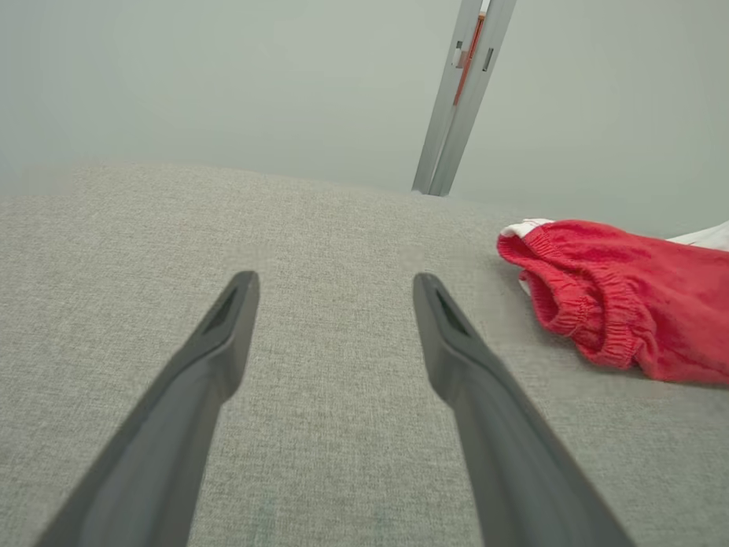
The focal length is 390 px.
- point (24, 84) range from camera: 60 cm
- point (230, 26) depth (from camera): 58 cm
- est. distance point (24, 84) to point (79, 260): 64 cm
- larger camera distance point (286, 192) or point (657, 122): Point (657, 122)
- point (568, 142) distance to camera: 72 cm
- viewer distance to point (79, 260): 25 cm
